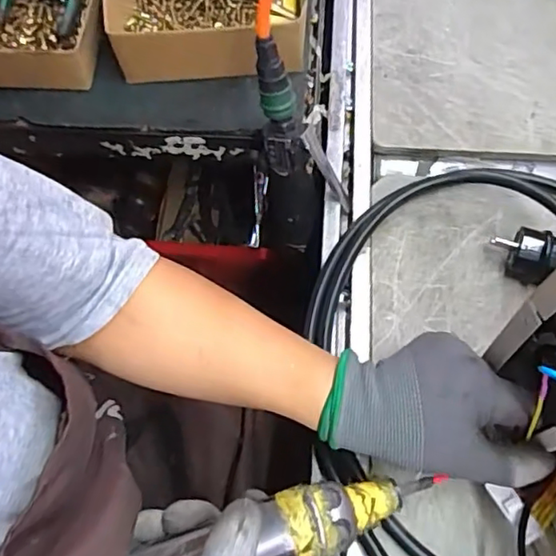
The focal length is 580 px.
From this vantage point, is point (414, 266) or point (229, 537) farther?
point (414, 266)

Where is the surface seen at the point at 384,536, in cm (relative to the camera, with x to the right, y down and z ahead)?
(7.1, 16.7, 38.1)

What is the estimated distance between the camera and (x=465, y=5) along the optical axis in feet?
1.946

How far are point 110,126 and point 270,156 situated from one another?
148mm

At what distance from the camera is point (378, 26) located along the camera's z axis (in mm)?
584

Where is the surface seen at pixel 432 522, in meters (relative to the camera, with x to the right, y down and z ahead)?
(0.103, 0.160, 0.381)

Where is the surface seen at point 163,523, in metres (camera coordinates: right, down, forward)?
(-0.061, 0.133, 0.332)

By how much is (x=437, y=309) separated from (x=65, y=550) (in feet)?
0.958

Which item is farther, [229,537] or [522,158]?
[522,158]

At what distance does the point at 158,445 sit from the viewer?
20.56 inches

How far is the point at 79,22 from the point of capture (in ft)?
1.716

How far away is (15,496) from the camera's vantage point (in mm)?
274

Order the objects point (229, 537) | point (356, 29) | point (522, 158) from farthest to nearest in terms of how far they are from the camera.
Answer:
point (356, 29) > point (522, 158) > point (229, 537)

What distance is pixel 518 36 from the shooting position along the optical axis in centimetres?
56.9

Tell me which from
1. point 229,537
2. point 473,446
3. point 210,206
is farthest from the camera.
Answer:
point 210,206

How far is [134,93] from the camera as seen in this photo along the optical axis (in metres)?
0.535

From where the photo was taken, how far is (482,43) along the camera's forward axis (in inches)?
22.39

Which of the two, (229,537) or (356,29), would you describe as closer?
(229,537)

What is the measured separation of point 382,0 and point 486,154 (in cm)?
22.1

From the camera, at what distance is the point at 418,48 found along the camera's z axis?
1.854 feet

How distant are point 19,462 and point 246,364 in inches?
5.23

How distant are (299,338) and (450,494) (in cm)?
14.8

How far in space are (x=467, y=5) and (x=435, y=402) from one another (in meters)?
0.462
